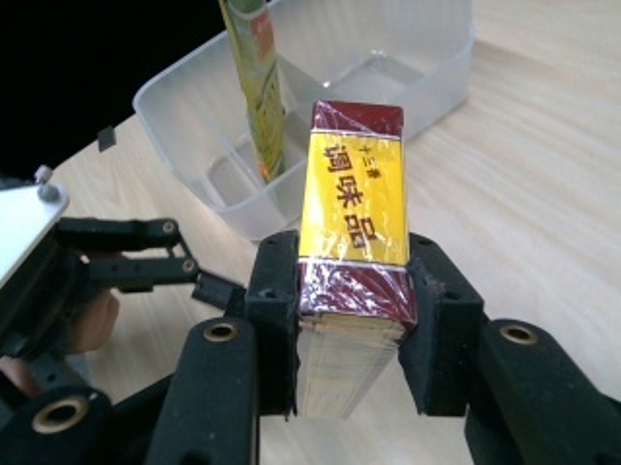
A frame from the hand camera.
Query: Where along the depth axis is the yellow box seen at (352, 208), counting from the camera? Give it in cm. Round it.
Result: Maybe 9 cm.
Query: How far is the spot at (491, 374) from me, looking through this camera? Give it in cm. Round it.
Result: It's 6 cm away.
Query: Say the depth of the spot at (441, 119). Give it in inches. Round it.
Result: 13 in.
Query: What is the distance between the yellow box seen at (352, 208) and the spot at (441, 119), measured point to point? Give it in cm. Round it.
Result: I get 28 cm.
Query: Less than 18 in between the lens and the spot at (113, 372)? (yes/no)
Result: yes
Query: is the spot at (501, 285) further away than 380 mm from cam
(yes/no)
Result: no
